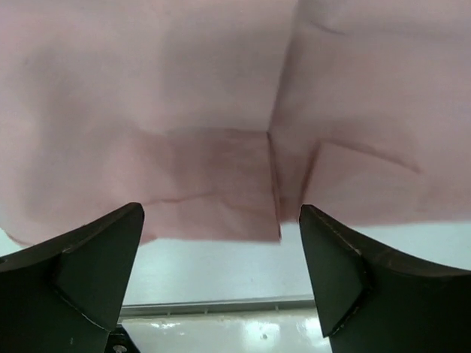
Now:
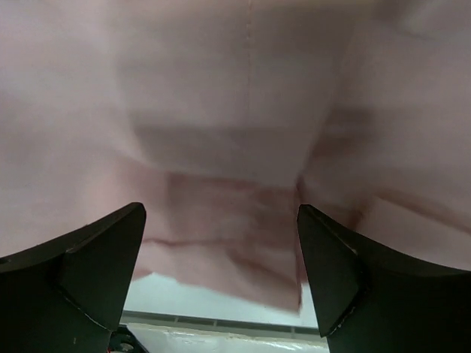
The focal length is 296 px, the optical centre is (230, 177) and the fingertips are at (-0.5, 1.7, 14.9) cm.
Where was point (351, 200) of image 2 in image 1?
[307, 146]
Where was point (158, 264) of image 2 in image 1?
[164, 224]
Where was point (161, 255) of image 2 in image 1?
[168, 212]
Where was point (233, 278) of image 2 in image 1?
[227, 222]
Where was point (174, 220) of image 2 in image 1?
[178, 176]
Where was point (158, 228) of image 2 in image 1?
[165, 188]
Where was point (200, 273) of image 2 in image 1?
[200, 223]
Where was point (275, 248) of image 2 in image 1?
[258, 192]
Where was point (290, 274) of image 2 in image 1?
[271, 213]
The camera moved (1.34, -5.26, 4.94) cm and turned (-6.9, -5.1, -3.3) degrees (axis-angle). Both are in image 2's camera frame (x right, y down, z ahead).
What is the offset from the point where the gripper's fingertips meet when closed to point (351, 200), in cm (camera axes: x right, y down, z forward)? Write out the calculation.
Same point in image 1: (307, 146)
Lens distortion: small
With the camera's turn undone = (307, 146) rotated by (6.9, 5.1, 3.3) degrees = (341, 113)
Disparity in y = 113 - 200 = -87 px
Pixels from centre = 113 - 177 = -64 px
Depth = (focal length · move down - pixels from centre · move ahead) / disparity = (296 · (-5.26) - (-64) · 4.94) / (-87) = (-1556.96 - (-316.16)) / (-87) = -1240.8 / (-87) = 14.3 cm
Right of the camera = (x - centre x) · depth / focal length = (351 - 230) · 14.3 / 296 = 5.8 cm
Down from the camera = (y - centre y) · depth / focal length = (200 - 177) · 14.3 / 296 = 1.1 cm
Offset = (right, down, depth) - fingertips = (5.8, 1.1, 14.3) - (-0.5, 1.7, 14.9) = (6.3, -0.6, -0.6) cm
Between the fingers? no
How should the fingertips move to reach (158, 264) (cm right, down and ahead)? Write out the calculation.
Same point in image 1: (164, 224)
Lens distortion: small
With the camera's turn undone = (164, 224) rotated by (6.9, 5.1, 3.3) degrees = (190, 185)
Disparity in y = 185 - 264 = -79 px
Pixels from centre = 185 - 177 = 8 px
Depth = (focal length · move down - pixels from centre · move ahead) / disparity = (296 · (-5.26) - 8 · 4.94) / (-79) = (-1556.96 - 39.52) / (-79) = -1596.48 / (-79) = 20.2 cm
Right of the camera = (x - centre x) · depth / focal length = (158 - 230) · 20.2 / 296 = -4.9 cm
Down from the camera = (y - centre y) · depth / focal length = (264 - 177) · 20.2 / 296 = 5.9 cm
Offset = (right, down, depth) - fingertips = (-4.9, 5.9, 20.2) - (-0.5, 1.7, 14.9) = (-4.4, 4.2, 5.3) cm
Between the fingers? no
